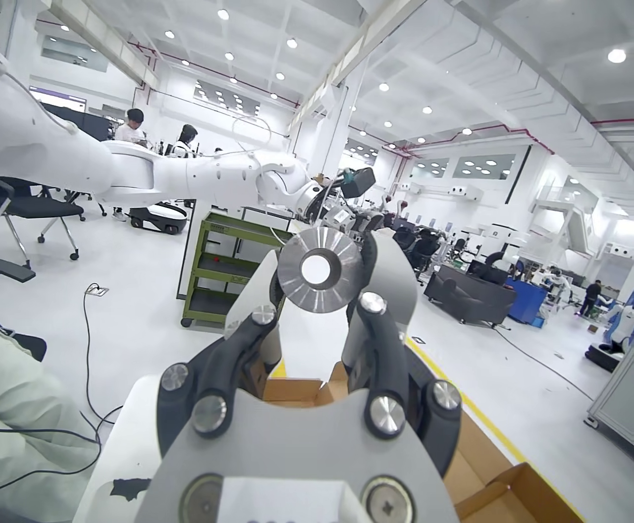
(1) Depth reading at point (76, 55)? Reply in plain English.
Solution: Looks like 4.90 metres.
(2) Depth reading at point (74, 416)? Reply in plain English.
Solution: Looks like 0.57 metres.
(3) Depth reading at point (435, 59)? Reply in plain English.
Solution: Looks like 3.57 metres.
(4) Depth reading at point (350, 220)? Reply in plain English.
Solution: Looks like 0.48 metres.
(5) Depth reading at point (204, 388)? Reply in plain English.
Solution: Looks like 0.06 metres.
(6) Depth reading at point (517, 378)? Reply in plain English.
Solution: Looks like 2.12 metres.
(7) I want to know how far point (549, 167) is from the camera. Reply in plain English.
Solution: It's roughly 4.99 metres from the lens.
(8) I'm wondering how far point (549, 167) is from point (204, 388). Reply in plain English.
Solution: Just about 7.71 metres.
